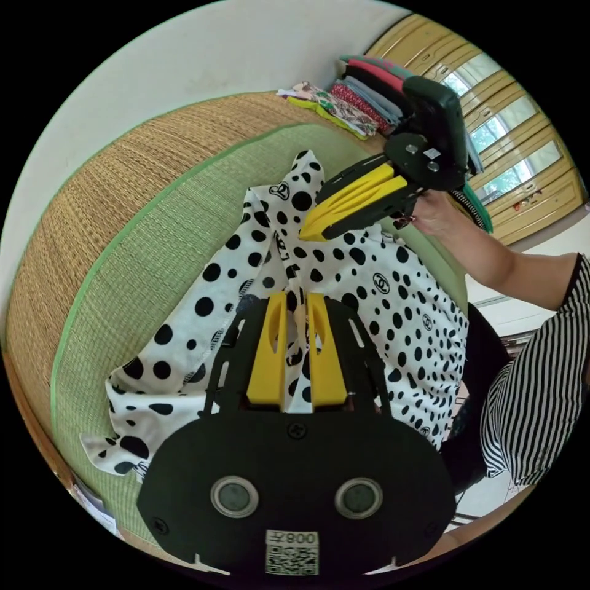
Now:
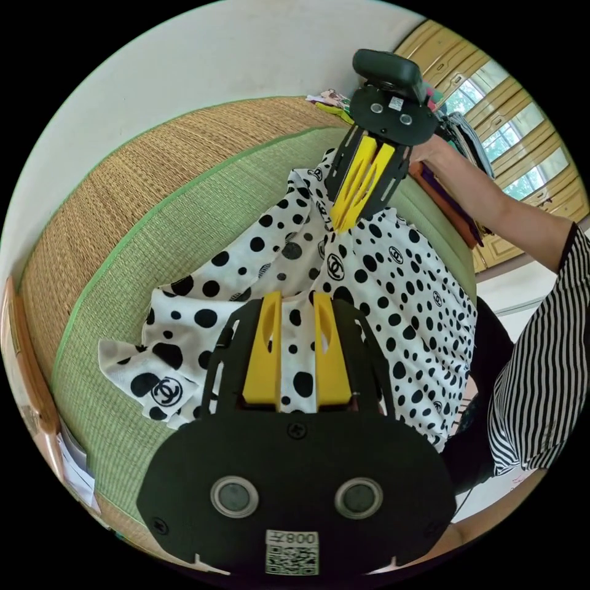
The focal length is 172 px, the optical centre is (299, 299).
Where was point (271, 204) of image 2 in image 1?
[221, 245]
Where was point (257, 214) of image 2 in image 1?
[204, 262]
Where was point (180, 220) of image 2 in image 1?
[119, 283]
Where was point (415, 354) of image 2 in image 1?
[401, 393]
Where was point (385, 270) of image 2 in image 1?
[369, 307]
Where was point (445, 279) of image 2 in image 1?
[436, 297]
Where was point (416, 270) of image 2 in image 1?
[405, 296]
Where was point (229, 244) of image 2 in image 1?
[172, 310]
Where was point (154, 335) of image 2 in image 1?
[120, 423]
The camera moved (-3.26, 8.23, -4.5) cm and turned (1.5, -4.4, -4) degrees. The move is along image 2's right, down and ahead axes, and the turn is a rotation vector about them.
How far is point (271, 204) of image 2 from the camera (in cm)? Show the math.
Match in image 1: (221, 245)
Lens distortion: too large to triangulate
Depth ~ 25.3 cm
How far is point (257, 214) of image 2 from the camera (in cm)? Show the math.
Match in image 1: (204, 262)
Lens distortion: too large to triangulate
Depth ~ 24.0 cm
